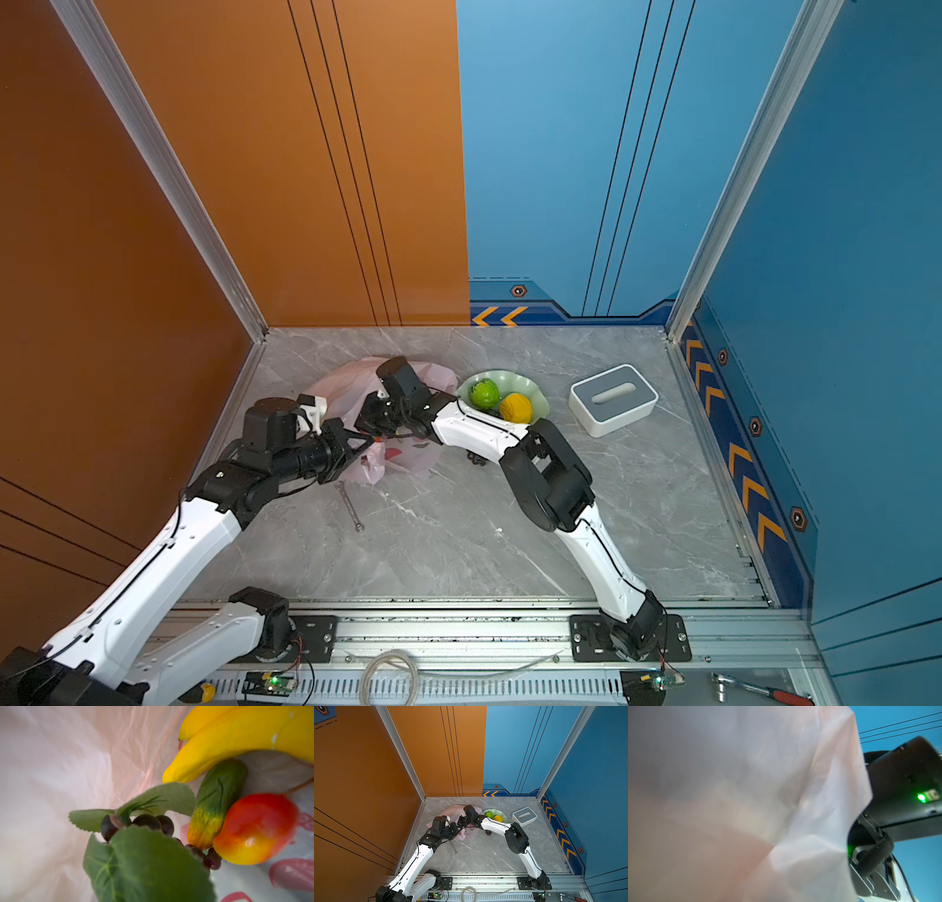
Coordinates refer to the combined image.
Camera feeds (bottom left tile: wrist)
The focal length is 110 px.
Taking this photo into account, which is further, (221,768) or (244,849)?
(221,768)

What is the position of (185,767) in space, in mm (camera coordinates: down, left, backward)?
(-40, -41, -139)

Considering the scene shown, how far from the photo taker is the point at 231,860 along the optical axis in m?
0.12

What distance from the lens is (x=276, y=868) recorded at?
0.388 ft

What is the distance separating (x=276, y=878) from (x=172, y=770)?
165 millimetres

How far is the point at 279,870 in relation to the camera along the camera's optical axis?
11.7 centimetres

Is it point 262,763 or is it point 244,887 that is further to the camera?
point 244,887

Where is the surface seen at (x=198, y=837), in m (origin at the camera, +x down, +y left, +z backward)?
(0.049, -0.063, -0.156)

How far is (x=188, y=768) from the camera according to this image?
0.14 metres

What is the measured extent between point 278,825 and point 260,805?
0.02m

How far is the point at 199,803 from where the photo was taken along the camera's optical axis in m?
0.15

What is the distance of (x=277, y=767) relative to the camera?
0.365ft

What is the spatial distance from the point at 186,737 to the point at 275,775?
102mm

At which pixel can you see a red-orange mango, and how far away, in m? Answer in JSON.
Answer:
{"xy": [255, 828], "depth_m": 0.100}

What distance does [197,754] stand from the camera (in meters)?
0.12

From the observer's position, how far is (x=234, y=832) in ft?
0.37

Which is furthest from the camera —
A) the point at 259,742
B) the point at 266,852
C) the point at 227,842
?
the point at 227,842

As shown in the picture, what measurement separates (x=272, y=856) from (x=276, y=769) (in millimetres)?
80
